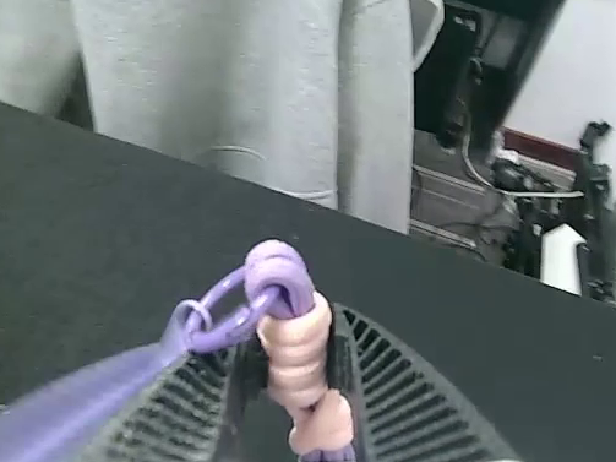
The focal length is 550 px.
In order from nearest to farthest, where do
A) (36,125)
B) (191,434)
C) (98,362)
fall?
(191,434) < (98,362) < (36,125)

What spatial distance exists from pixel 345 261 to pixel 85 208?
19.5 cm

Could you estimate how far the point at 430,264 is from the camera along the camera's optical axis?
1.343 ft

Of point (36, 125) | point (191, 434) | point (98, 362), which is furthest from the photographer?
point (36, 125)

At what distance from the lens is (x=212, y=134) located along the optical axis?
59.2 centimetres

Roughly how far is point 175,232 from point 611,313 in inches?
12.63

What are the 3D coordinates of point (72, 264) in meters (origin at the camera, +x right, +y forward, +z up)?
(-0.158, 0.383, -0.022)

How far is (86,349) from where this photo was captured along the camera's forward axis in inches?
13.58

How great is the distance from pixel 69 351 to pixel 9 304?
5.4 cm

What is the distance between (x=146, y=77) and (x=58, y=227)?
0.20 metres

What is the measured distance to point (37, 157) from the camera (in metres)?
0.45

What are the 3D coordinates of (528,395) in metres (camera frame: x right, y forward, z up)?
(0.139, 0.349, -0.104)

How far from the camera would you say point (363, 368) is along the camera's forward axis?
0.11 meters

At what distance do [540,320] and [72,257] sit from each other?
32.6 centimetres

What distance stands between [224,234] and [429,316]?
0.16m

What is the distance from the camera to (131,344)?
35.0cm

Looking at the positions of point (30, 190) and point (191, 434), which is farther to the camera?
point (30, 190)

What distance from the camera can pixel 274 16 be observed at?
0.50 metres

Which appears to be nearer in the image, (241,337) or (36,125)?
(241,337)

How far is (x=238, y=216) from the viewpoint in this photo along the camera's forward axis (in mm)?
424

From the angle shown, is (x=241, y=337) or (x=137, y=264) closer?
(x=241, y=337)

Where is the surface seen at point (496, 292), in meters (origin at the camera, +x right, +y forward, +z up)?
(0.136, 0.398, -0.044)

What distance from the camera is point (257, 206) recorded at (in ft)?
1.42
